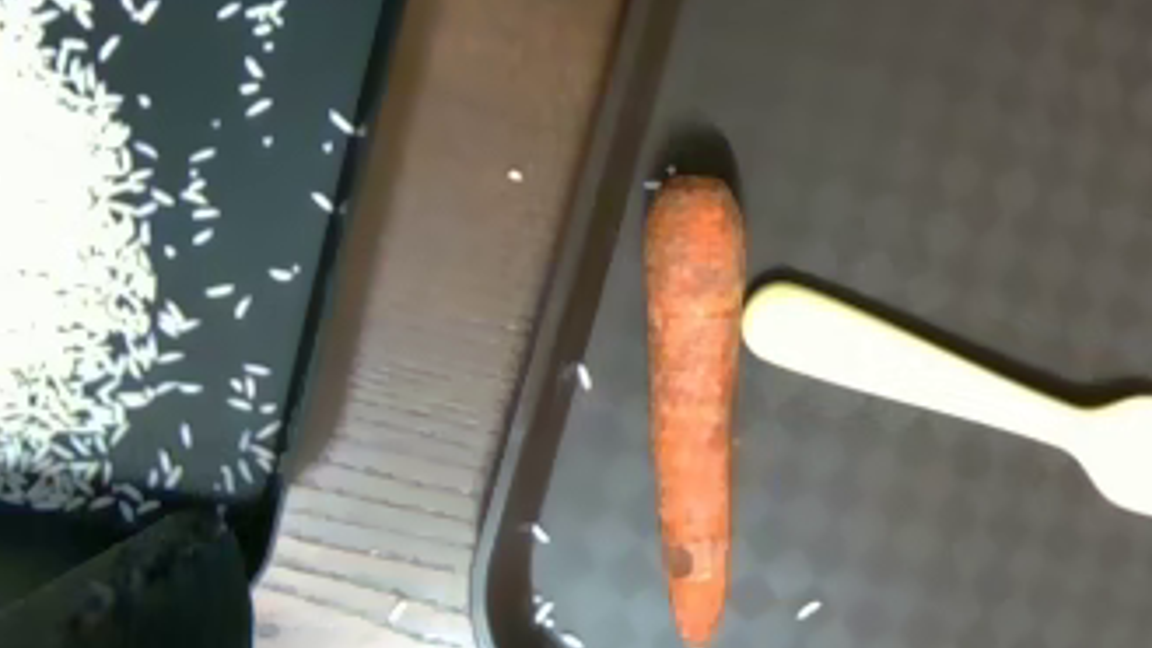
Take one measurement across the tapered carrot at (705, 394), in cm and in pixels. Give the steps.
Real size ≈ 2.3 cm
Edges: (649, 394), (737, 394)
Size in pixels = 737 − 649 = 88 px
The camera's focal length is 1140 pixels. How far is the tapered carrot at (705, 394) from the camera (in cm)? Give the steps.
Depth = focal length × real size / size in pixels = 1140 × 2.3 / 88 = 29.8 cm
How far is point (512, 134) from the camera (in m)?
0.309
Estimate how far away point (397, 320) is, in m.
0.305
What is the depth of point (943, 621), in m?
0.333
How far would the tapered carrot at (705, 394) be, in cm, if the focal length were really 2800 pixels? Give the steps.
Depth = focal length × real size / size in pixels = 2800 × 2.3 / 88 = 73.2 cm
